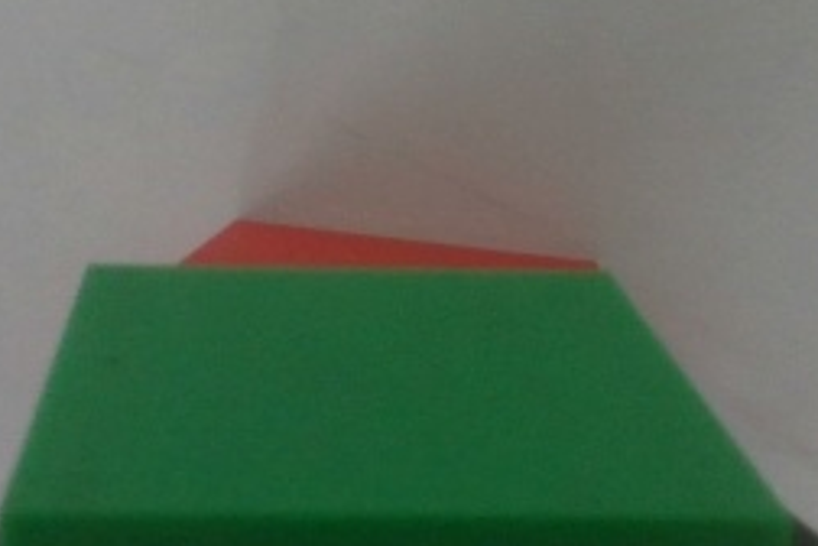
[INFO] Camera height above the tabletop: 19.7 cm
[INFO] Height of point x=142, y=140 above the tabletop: 0.0 cm
